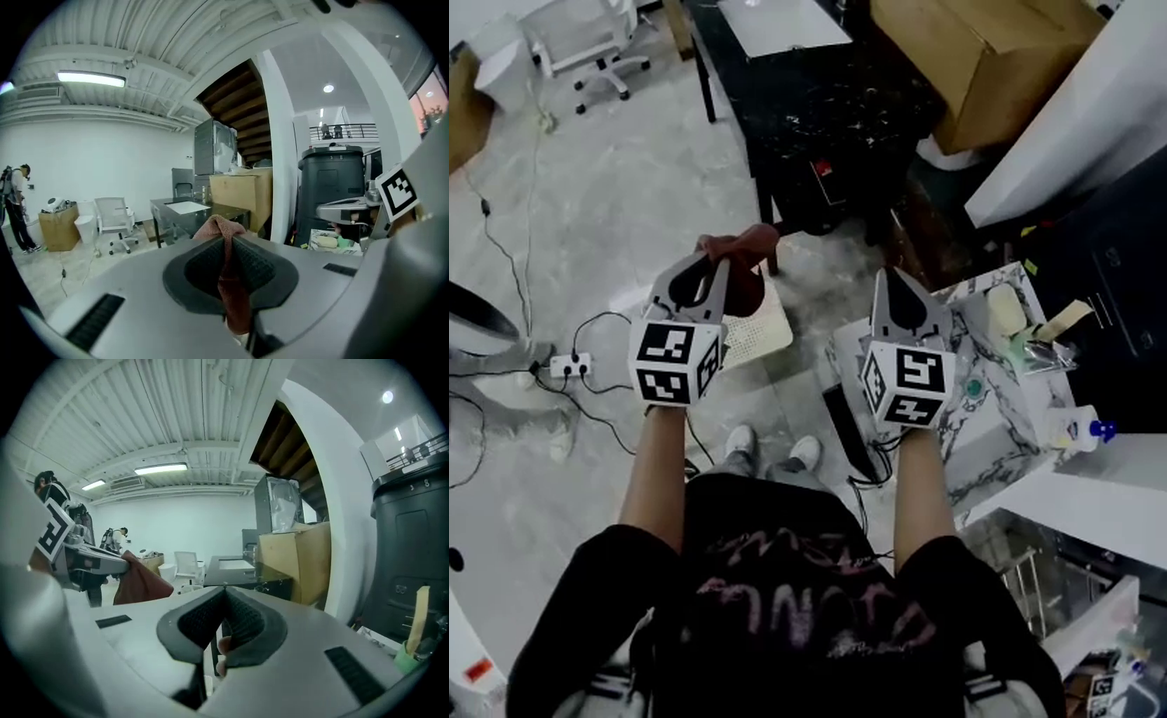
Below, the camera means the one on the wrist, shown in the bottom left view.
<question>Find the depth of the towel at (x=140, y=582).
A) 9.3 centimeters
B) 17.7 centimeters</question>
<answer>B) 17.7 centimeters</answer>
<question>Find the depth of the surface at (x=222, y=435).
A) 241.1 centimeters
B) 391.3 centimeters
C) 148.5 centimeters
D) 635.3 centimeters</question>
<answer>C) 148.5 centimeters</answer>
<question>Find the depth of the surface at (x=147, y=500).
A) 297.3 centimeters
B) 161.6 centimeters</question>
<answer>A) 297.3 centimeters</answer>
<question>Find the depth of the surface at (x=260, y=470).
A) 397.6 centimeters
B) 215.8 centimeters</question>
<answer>B) 215.8 centimeters</answer>
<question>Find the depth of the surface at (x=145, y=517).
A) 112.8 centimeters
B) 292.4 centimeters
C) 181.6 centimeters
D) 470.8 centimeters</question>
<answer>B) 292.4 centimeters</answer>
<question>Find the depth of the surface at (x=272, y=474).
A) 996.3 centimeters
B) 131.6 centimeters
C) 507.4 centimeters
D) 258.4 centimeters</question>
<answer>B) 131.6 centimeters</answer>
